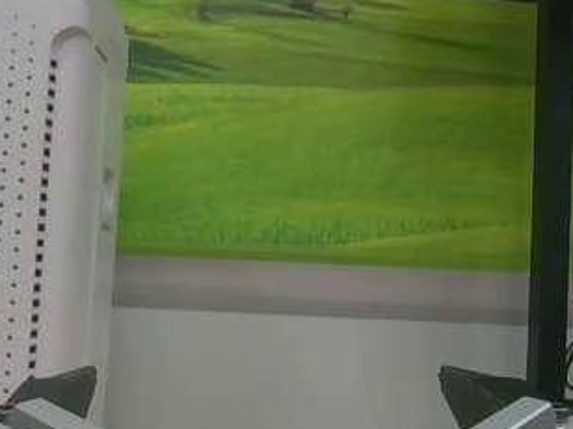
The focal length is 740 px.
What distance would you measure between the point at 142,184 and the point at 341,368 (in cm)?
43.2

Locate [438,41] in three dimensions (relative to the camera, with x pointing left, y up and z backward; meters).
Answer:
(-0.242, 0.280, -1.206)

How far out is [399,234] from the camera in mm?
1188

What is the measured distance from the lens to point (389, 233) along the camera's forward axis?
1.187 metres

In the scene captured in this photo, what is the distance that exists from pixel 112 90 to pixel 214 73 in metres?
0.364

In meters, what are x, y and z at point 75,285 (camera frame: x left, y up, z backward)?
(0.202, -0.068, -0.687)

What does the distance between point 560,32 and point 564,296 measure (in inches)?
14.76

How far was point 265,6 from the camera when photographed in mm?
1194

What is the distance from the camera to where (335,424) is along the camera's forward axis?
1.169 meters

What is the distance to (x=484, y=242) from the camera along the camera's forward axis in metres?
1.195

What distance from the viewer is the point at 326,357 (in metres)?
1.173

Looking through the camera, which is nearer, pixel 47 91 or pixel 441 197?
pixel 47 91

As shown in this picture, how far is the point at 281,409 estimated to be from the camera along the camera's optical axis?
1.165m

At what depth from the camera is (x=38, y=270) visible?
653 mm

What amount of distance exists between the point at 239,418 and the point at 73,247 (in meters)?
0.577

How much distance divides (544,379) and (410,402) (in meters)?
0.219

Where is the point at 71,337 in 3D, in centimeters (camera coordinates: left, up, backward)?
(20.4, -11.6, -68.1)

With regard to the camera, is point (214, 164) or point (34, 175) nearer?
point (34, 175)

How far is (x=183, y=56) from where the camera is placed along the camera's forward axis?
1.182 metres

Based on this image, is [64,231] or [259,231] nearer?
[64,231]

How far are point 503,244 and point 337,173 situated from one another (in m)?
0.286
